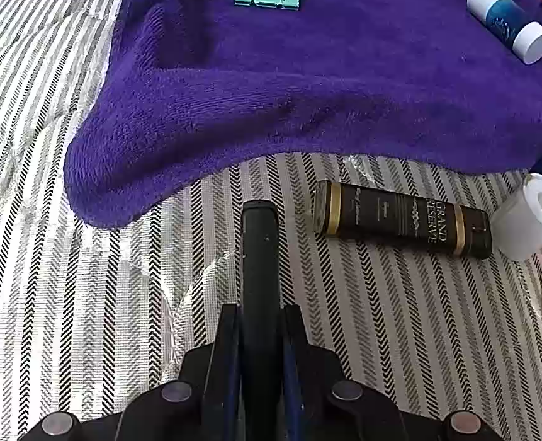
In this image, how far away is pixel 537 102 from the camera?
21.9 cm

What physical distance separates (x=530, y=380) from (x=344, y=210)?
0.110m

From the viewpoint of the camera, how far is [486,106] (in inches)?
5.82

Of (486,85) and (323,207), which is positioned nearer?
(323,207)

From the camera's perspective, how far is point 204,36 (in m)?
0.189

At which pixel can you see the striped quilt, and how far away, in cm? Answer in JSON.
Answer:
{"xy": [13, 285], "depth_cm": 12.0}

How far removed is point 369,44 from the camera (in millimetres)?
213

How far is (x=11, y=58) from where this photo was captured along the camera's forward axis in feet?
0.598

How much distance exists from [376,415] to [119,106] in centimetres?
12.6

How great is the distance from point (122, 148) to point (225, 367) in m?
0.084

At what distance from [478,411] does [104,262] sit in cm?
15.1

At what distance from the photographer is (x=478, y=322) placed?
0.449 ft

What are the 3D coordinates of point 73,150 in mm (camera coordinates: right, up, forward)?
(-74, 26, 130)

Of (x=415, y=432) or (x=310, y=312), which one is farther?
(x=310, y=312)

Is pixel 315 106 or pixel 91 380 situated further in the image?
pixel 315 106

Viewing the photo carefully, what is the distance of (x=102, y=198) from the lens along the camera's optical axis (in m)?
0.134

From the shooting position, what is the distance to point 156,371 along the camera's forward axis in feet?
0.376

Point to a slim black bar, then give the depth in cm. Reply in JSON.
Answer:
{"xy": [259, 259], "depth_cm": 11.1}

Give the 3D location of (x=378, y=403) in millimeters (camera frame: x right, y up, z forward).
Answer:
(23, -39, 74)
